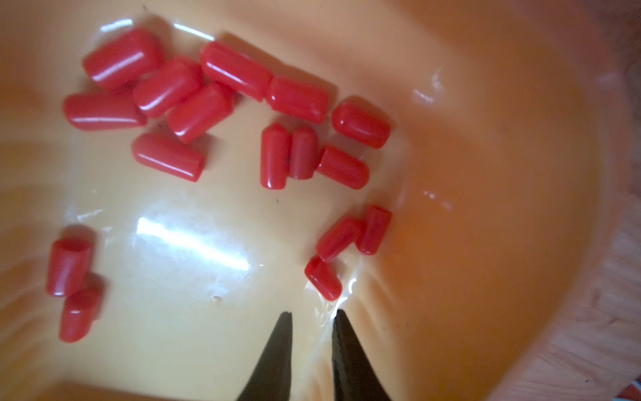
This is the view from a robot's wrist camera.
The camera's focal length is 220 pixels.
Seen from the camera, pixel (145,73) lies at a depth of 79 mm.
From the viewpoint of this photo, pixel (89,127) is 82 mm away.
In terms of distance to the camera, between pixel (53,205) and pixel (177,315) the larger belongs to pixel (177,315).
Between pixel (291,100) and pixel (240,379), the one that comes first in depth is pixel (291,100).
